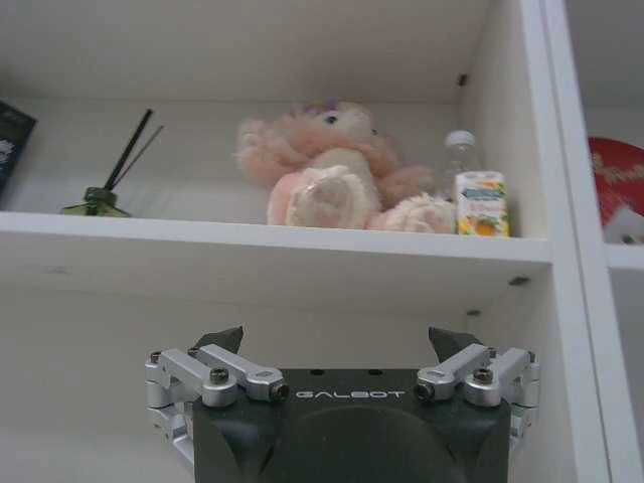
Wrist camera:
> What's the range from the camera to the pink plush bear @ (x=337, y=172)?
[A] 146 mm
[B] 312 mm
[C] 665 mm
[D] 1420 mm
[B]
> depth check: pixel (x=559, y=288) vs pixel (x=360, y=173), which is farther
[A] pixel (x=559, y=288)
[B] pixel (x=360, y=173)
[B]
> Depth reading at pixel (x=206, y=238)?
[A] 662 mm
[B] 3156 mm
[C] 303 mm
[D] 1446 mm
[C]
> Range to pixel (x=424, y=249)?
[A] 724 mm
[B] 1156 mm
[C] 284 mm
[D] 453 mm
[C]
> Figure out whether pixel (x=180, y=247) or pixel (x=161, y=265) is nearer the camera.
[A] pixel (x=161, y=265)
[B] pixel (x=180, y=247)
[B]
